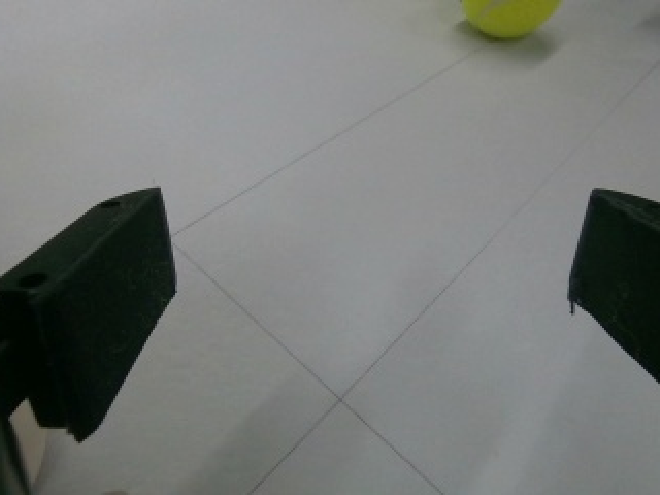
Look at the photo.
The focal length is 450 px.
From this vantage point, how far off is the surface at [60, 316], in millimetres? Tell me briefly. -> Maybe 63 mm.
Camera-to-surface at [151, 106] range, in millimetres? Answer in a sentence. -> It's roughly 227 mm from the lens.
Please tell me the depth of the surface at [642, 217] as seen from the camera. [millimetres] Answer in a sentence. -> Its depth is about 74 mm.
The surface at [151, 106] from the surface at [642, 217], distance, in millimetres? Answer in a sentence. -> They're about 220 mm apart.
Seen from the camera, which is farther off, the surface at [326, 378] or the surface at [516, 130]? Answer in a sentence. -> My answer is the surface at [516, 130].
